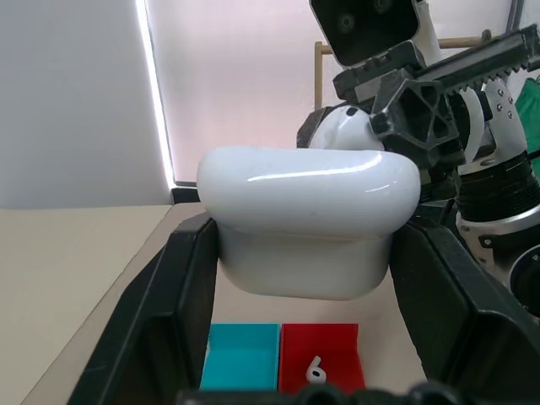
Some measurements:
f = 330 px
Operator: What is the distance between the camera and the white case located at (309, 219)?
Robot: approx. 7.8cm
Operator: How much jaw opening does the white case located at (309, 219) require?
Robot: approx. 4.6cm
